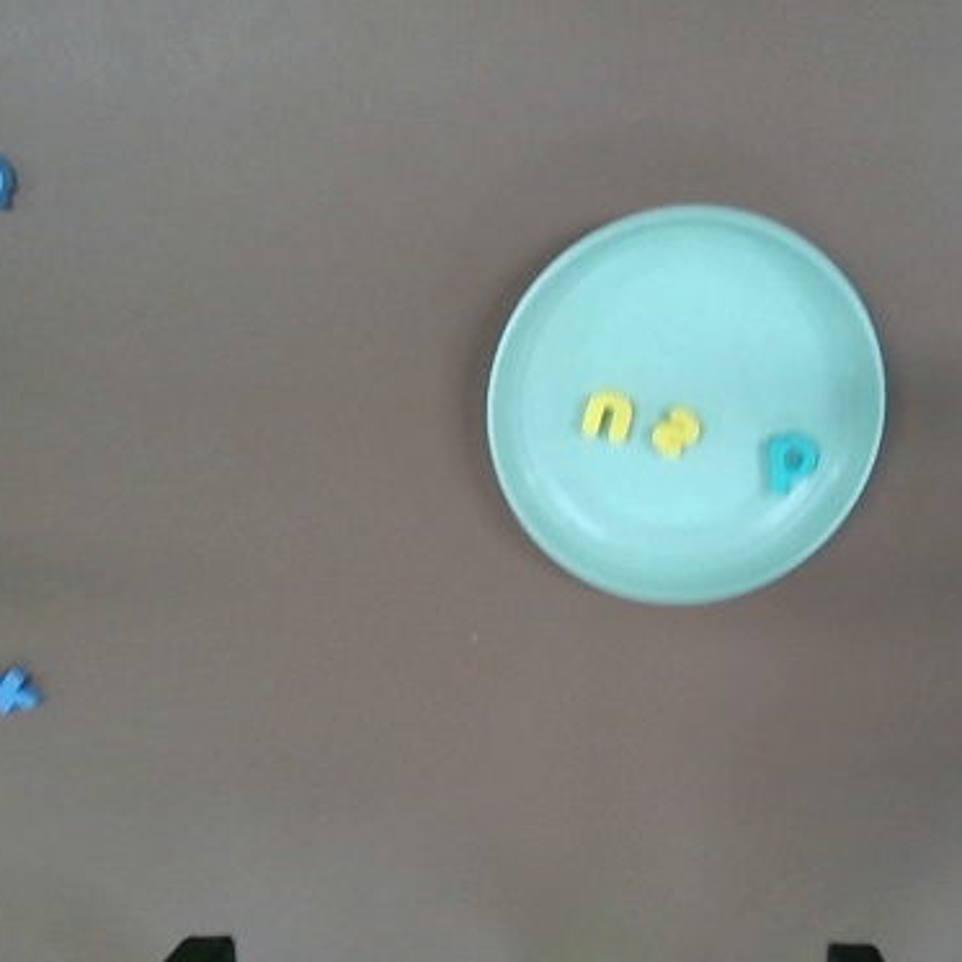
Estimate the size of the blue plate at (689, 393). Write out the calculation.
Actual span ≈ 20.0 cm
Edge pixels: (686, 207), (686, 602)
Span in pixels = 602 − 207 = 395 px
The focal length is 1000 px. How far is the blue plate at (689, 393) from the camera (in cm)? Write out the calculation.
Distance = focal length × actual span / span in pixels = 1000 × 20.0 / 395 = 50.6 cm
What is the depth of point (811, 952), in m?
0.685
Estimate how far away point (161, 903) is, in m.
0.655
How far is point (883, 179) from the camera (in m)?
0.476
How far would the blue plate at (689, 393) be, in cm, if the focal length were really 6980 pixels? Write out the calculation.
Distance = focal length × actual span / span in pixels = 6980 × 20.0 / 395 = 353.4 cm
